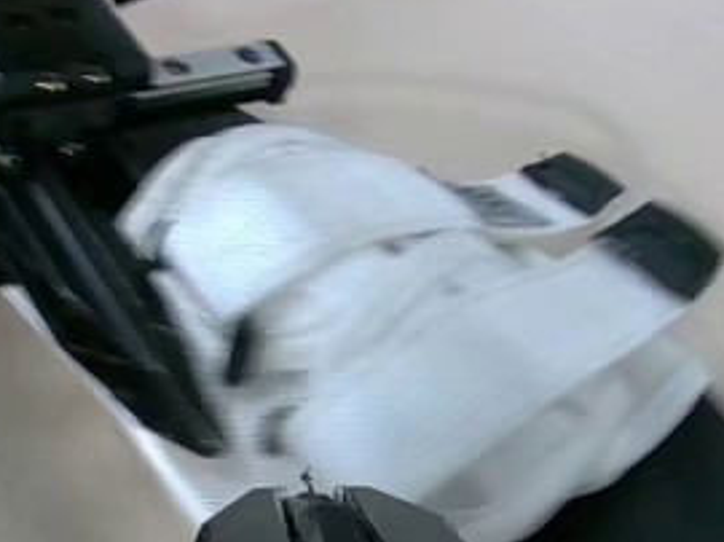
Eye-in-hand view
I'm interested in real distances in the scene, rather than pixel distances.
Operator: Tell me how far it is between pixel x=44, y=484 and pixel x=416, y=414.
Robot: 0.101 m.
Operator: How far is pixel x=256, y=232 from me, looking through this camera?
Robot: 0.185 m.
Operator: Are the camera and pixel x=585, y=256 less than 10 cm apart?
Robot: No.
